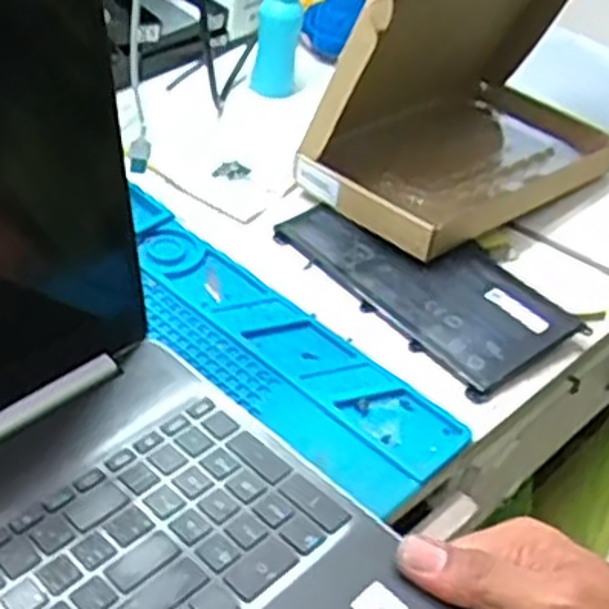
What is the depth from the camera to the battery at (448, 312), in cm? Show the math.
Edge pixels: (313, 206), (523, 371)
Physical size across the line of sight ≈ 16.8 cm
Apparent size = √((523 − 313)² + (371 − 206)²) = 267 px
Focal length ≈ 900 px
Depth = focal length × physical size / apparent size = 900 × 16.8 / 267 = 56.6 cm
